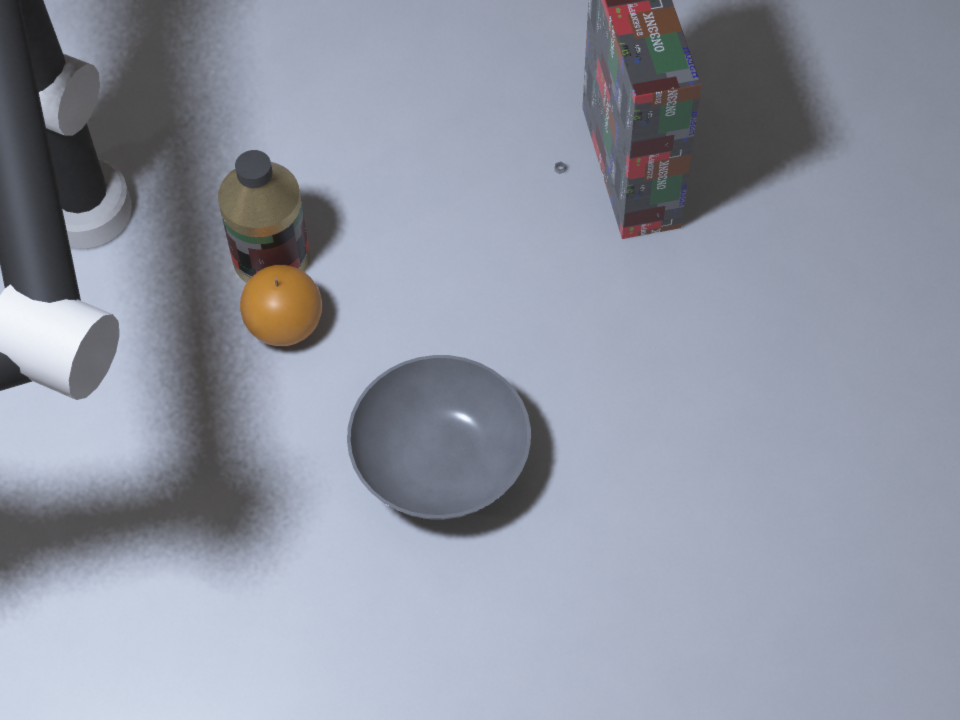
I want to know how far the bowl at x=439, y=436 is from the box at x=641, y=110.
~0.32 meters
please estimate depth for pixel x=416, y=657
~1.51 meters
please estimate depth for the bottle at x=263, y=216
~1.59 meters
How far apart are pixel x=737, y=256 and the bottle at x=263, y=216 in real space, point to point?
~0.43 meters
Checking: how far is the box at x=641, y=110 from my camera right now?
~1.54 meters
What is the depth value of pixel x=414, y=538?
~1.56 meters
